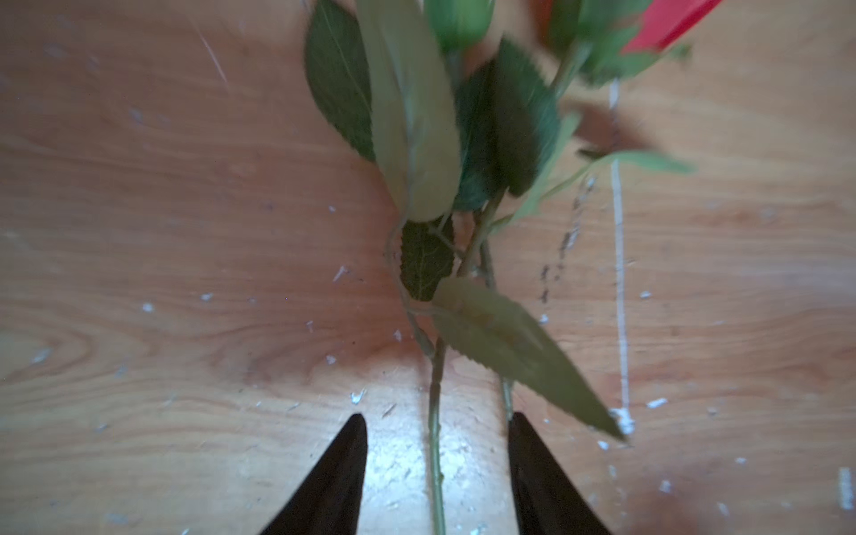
The distance from the gripper fingertips to the stem at pixel [438, 515] is what?
(1) 6.4cm (2) 9.2cm
1
